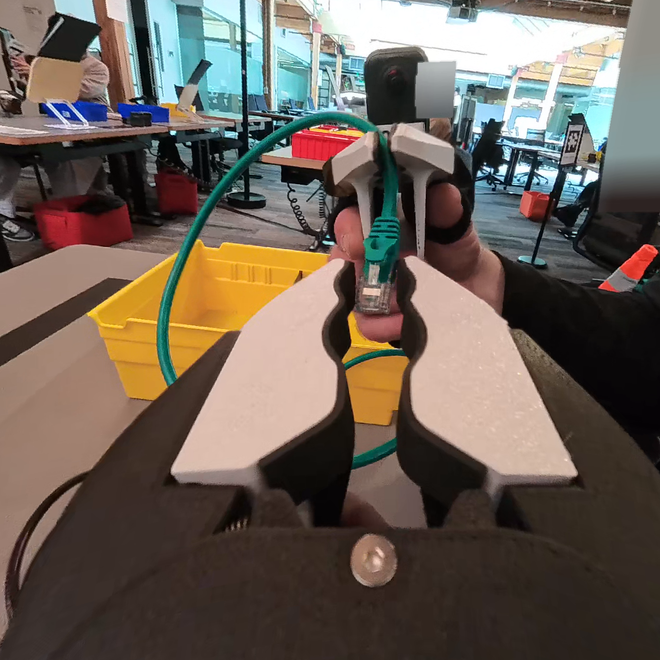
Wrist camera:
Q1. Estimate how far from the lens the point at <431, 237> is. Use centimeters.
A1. 21.3 centimeters.

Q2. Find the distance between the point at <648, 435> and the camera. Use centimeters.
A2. 28.2 centimeters.

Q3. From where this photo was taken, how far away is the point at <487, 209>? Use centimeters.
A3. 450.5 centimeters.

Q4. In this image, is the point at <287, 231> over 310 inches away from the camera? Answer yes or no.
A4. No.

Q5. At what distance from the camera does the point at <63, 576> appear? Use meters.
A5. 0.059 meters.

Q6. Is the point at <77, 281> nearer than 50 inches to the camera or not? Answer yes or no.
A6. Yes.

